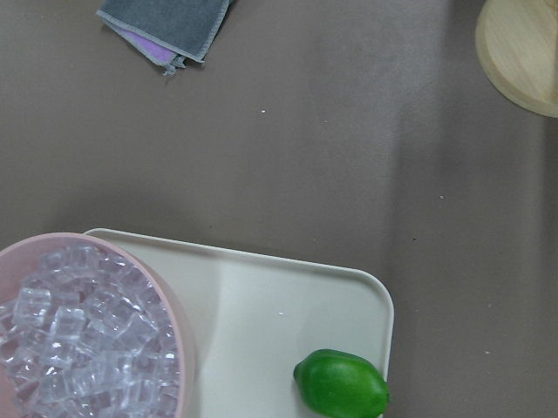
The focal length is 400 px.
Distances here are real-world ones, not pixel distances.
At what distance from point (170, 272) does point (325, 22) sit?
287mm

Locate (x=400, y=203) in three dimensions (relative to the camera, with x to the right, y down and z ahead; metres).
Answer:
(0.107, -0.004, 0.357)

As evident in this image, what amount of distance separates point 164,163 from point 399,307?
26.1 cm

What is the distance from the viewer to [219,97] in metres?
0.406

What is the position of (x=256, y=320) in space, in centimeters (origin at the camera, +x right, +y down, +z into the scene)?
(-2.1, 10.1, 35.9)

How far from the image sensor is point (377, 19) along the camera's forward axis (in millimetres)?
391

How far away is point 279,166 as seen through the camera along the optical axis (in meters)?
0.383

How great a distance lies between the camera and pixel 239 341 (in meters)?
0.359

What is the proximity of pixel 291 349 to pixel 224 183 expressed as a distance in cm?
16.5

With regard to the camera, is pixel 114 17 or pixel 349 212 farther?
pixel 114 17

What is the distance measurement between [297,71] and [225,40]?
0.086 m

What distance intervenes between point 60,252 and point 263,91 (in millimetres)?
233

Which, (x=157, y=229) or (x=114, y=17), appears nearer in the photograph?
(x=157, y=229)

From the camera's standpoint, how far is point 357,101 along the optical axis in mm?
380

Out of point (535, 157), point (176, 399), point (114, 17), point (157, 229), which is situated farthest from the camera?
point (114, 17)

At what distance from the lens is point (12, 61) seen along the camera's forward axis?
18.04 inches

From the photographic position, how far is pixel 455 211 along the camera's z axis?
1.141 ft

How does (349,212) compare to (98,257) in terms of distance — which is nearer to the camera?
(98,257)

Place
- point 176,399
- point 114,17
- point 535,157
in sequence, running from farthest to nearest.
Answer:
point 114,17, point 535,157, point 176,399

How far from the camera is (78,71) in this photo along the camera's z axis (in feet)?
1.444

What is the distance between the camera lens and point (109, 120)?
42.3 cm

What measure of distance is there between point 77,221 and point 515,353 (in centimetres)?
41.8

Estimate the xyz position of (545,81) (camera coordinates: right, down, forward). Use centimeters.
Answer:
(22.7, -10.8, 34.4)
